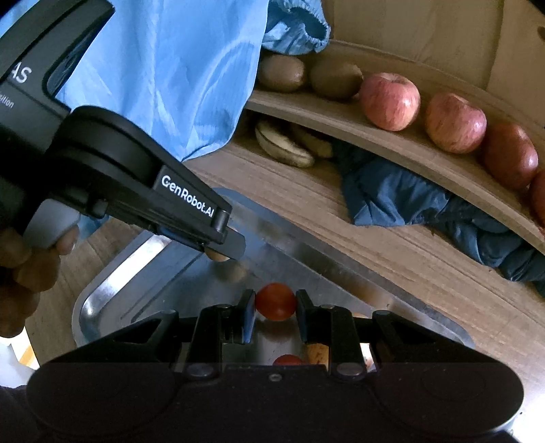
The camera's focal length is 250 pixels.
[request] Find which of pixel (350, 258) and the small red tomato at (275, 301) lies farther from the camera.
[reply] pixel (350, 258)
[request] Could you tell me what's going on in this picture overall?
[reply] A black gripper is working over a grey tray on a wooden surface, while a hand at the left holds a black tool or device with lettering on its side. Behind the tray there are bright blue and dark blue cloths, and a wooden shelf with produce-like items on it.
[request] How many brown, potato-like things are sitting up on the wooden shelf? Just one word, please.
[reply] Two
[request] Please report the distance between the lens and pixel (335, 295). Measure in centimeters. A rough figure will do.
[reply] 18
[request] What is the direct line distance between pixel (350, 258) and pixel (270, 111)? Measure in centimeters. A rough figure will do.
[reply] 18
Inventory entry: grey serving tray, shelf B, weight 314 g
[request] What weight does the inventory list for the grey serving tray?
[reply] 314 g
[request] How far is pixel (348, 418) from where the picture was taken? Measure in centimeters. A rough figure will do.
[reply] 4
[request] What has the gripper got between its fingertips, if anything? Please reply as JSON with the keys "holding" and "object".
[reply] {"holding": true, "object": "small round red item, like a cherry tomato"}
